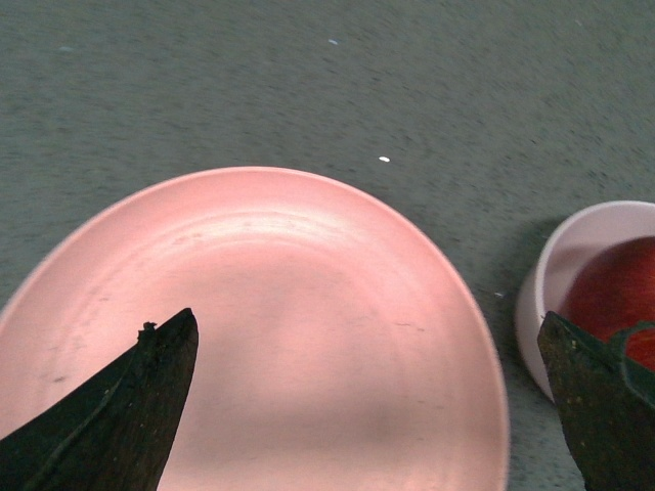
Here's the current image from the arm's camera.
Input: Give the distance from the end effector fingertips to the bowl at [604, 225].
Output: Approx. 18.2 cm
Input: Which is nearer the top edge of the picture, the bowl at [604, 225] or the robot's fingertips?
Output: The bowl at [604, 225]
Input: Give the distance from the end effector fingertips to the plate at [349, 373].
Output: Approx. 10.6 cm
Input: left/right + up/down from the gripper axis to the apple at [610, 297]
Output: Right: 11.0 cm, down: 3.6 cm
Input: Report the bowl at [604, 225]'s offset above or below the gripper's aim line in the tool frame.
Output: Down: 2.9 cm
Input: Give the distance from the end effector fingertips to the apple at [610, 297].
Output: Approx. 13.0 cm
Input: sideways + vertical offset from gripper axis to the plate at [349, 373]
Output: Right: 0.1 cm, down: 8.4 cm
